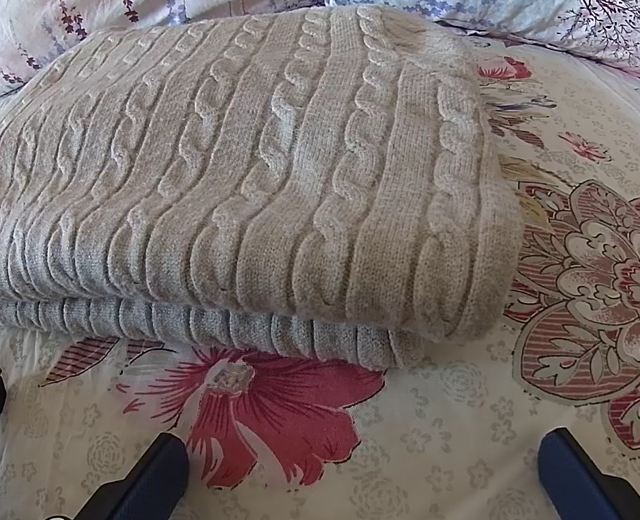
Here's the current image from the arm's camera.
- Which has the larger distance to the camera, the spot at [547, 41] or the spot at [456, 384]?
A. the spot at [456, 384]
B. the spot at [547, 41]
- B.
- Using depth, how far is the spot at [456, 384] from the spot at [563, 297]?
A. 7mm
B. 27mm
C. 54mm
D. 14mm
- C.
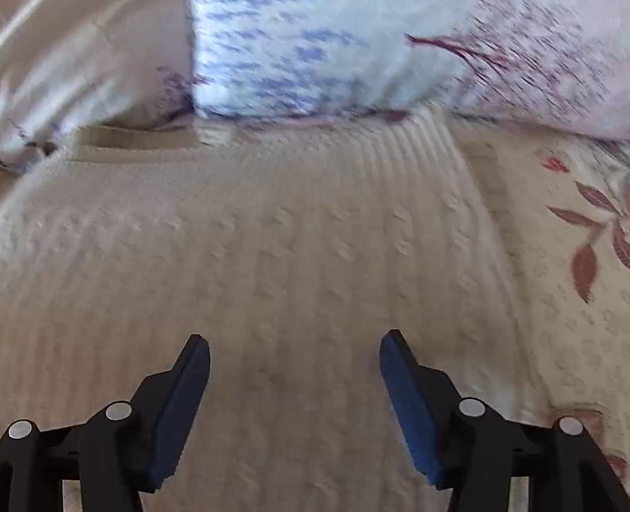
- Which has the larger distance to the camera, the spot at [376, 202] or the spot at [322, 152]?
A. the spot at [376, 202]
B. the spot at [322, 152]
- B.
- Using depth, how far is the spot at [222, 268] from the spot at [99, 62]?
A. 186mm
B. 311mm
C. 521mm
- A.
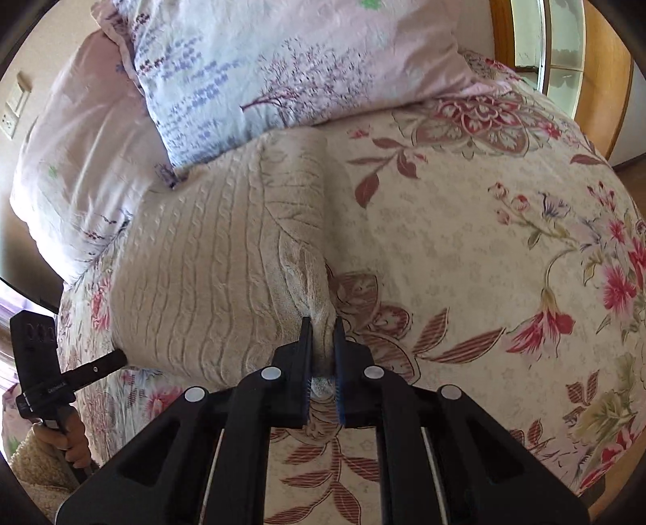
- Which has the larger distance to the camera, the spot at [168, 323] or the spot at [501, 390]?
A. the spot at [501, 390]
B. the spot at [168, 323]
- B.
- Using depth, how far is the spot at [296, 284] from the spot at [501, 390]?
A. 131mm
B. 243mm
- A.
